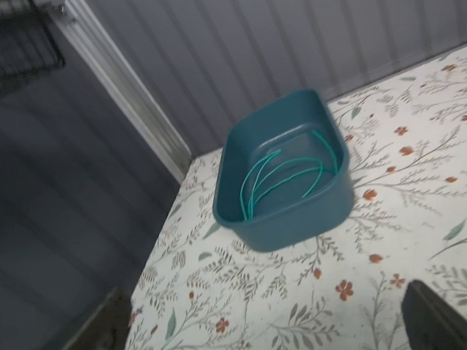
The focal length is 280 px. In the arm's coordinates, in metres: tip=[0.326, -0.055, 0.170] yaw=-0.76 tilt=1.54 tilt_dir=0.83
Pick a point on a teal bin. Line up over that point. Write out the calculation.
Teal bin: pixel (284, 127)
Going straight down, the gripper lands: below the picture
Error right in the picture ≈ -0.022 m
Error up in the picture ≈ 0.375 m
Picture right, in the arm's axes = (cos(yaw), sin(yaw)) = (cos(-0.76), sin(-0.76)) = (0.725, -0.689)
Picture up, in the arm's axes = (-sin(yaw), cos(yaw)) = (0.689, 0.725)
Move = error right * picture right + error up * picture up = -0.022 * (0.725, -0.689) + 0.375 * (0.689, 0.725) = (0.242, 0.287) m
New position = tip + move = (0.326, -0.055) + (0.242, 0.287) = (0.568, 0.232) m
Distance to move = sqrt(0.242^2 + 0.287^2) = 0.375 m
Lined up already (within 0.02 m)? 0.375 >= 0.02, so no
